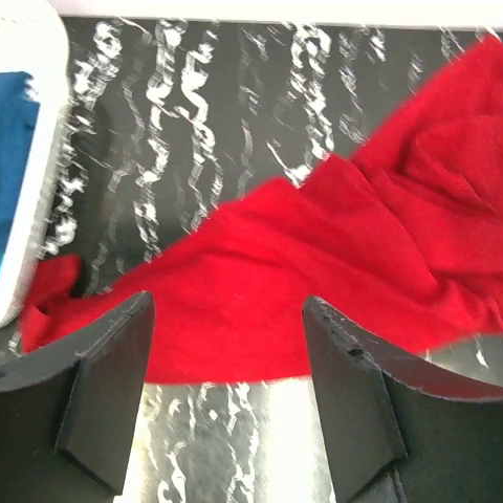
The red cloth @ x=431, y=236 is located 0.326 m from the end effector's fingertips.
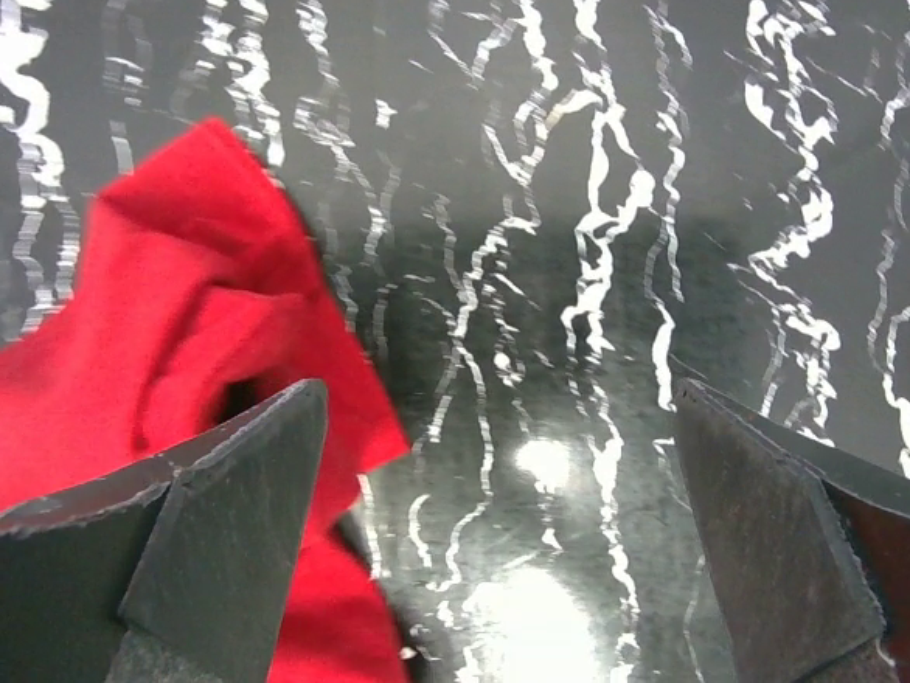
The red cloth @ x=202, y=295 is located 0.188 m from the end effector's fingertips.
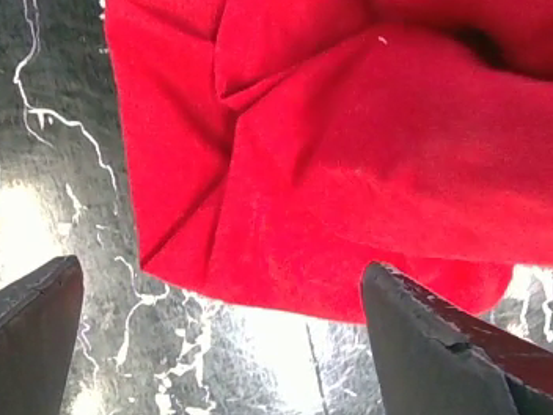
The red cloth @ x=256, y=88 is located 0.171 m from the end effector's fingertips.
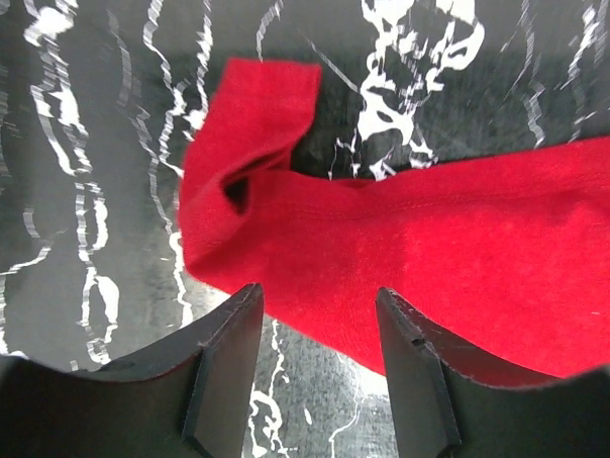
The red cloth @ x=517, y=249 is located 0.104 m from the end effector's fingertips.
